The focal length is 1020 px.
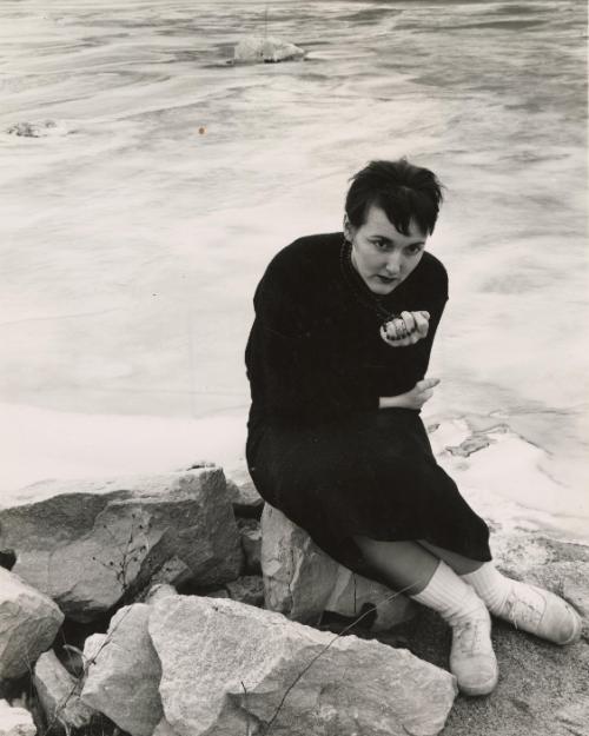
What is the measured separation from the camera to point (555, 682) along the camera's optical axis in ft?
7.72

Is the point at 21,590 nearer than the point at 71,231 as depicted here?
Yes

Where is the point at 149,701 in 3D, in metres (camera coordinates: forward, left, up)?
(2.16, 0.31, -0.71)

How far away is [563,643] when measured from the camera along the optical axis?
247 cm

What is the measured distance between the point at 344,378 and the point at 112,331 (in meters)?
2.13

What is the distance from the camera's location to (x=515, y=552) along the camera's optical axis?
286 centimetres

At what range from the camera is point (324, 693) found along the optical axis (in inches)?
82.2

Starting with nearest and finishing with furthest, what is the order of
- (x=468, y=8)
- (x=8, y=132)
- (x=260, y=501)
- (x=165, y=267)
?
1. (x=260, y=501)
2. (x=165, y=267)
3. (x=8, y=132)
4. (x=468, y=8)

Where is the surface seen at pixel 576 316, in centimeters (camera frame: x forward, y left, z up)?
(441, -122, 22)

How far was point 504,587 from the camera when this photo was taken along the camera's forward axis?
2.48m

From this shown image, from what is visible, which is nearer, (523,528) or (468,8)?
(523,528)

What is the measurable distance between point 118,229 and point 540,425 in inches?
113

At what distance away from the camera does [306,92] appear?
8.37 meters

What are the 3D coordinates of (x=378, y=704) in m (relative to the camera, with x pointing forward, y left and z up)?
(2.10, -0.17, -0.69)

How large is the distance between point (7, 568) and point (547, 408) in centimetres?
202

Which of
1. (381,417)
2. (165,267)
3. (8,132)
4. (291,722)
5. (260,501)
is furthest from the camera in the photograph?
(8,132)

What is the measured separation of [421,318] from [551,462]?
1.21 m

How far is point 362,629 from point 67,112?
630 cm

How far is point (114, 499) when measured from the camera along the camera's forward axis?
264 centimetres

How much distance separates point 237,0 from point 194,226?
1018 cm

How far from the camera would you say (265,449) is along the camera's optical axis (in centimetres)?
254

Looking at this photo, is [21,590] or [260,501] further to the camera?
[260,501]

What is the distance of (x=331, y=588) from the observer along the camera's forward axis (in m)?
2.56
